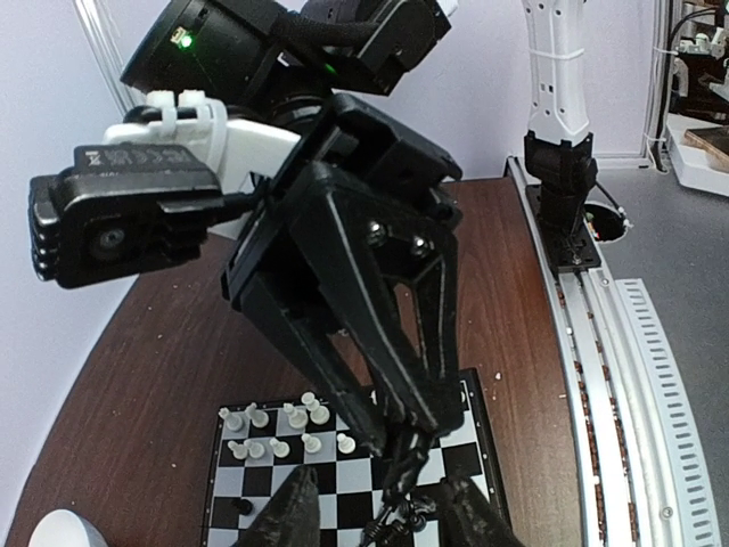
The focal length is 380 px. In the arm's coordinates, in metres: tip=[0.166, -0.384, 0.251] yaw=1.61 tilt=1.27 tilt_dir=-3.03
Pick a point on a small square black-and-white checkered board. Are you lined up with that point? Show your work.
Small square black-and-white checkered board: at (350, 478)
Going straight down, the gripper lands at: (388, 496)
Error right in the picture ≈ -0.076 m
Error up in the picture ≈ 0.081 m
Picture right, in the arm's axes = (cos(yaw), sin(yaw)) = (cos(1.61), sin(1.61)) = (-0.039, 0.999)
Picture up, in the arm's axes = (-sin(yaw), cos(yaw)) = (-0.999, -0.039)
Move = error right · picture right + error up · picture up = -0.076 · (-0.039, 0.999) + 0.081 · (-0.999, -0.039) = (-0.078, -0.079) m
Target = tip + move = (0.166, -0.384) + (-0.078, -0.079) = (0.088, -0.463) m
Length of the move = √((-0.078)² + (-0.079)²) = 0.111 m
Lined up (within 0.02 m)? 0.111 ≥ 0.02, so no
